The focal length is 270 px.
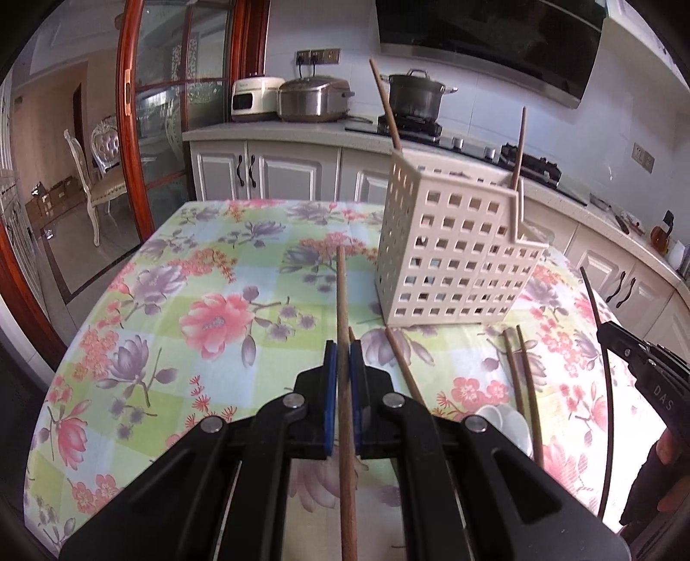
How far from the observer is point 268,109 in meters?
0.972

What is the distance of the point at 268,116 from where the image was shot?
99.8cm

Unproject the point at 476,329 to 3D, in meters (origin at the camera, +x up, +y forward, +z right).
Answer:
(-0.048, 0.256, 0.141)

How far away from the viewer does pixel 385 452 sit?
0.201ft

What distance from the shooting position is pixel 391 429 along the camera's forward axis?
66 mm

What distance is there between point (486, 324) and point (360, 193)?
628 millimetres

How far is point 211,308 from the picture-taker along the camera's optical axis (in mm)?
248

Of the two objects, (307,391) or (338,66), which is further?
(338,66)

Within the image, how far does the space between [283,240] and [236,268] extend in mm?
84

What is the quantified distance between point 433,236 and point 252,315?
0.585 ft

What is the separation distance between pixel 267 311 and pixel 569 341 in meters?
0.370

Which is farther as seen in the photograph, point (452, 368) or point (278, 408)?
point (452, 368)

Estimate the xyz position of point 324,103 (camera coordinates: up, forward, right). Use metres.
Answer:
(0.722, 0.890, -0.076)

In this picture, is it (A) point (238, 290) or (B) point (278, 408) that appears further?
(A) point (238, 290)

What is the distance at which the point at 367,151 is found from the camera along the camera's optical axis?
2.296ft

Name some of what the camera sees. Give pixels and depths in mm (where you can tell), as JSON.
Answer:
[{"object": "wood-framed glass door", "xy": [130, 130]}, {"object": "rice cooker", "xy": [313, 99], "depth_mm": 856}, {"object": "brown chopstick", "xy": [342, 294], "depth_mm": 156}, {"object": "chair", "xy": [108, 190]}, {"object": "floral tablecloth", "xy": [173, 311], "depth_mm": 238}, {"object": "white perforated basket", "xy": [453, 259], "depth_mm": 200}]

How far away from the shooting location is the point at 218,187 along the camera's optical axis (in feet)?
3.340

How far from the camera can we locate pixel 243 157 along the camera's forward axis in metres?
0.879
